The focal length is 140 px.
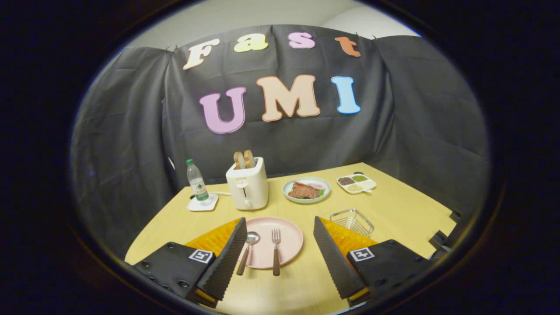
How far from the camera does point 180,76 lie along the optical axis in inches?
24.60

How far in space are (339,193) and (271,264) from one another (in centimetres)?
42.0

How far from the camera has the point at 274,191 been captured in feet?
2.104

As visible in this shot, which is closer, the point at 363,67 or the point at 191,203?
the point at 191,203

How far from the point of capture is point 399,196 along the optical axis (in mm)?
430

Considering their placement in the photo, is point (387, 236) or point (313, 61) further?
point (313, 61)

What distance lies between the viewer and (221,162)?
0.842 metres

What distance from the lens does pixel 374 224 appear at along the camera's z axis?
331 mm

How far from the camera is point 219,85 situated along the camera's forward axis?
2.267 ft

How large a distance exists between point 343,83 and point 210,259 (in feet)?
3.411

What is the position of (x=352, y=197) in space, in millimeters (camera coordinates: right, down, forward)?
(271, 156, 500)

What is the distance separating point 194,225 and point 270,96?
82.2 centimetres

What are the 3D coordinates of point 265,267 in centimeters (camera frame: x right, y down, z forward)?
(-3.9, 26.6, 23.6)

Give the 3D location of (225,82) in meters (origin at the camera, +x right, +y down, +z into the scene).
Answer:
(-0.353, -0.568, 0.688)

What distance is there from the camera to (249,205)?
47.7 centimetres

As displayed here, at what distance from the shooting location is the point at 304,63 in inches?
26.68

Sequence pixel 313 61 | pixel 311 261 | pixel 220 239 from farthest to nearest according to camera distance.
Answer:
pixel 313 61 → pixel 311 261 → pixel 220 239

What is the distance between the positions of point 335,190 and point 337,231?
510 mm

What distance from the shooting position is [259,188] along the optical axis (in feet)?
1.578

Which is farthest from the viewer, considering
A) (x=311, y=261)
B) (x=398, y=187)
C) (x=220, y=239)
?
(x=398, y=187)

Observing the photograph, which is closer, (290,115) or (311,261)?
(311,261)

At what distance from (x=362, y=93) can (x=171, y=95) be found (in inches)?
52.39

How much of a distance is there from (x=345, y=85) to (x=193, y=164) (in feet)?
3.246
